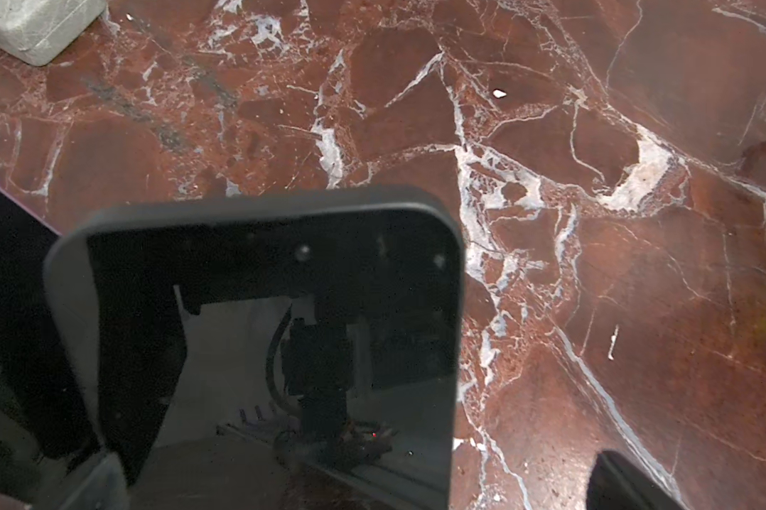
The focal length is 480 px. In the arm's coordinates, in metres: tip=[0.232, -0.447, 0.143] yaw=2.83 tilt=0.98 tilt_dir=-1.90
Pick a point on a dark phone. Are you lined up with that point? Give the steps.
Dark phone: at (267, 373)
Spot straight below the gripper: (355, 478)
Offset right in the picture ≈ -0.017 m
Offset up in the picture ≈ 0.016 m
Picture right, in the arm's axes = (cos(yaw), sin(yaw)) = (cos(2.83), sin(2.83)) = (-0.952, 0.307)
Picture up, in the arm's axes = (-sin(yaw), cos(yaw)) = (-0.307, -0.952)
Move = offset right · picture right + offset up · picture up = -0.017 · (-0.952, 0.307) + 0.016 · (-0.307, -0.952) = (0.011, -0.020) m
Target = tip + move = (0.232, -0.447) + (0.011, -0.020) = (0.243, -0.467) m
Distance to move = √(0.011² + (-0.020)²) = 0.023 m
Lined up (within 0.02 m)? 0.023 ≥ 0.02, so no
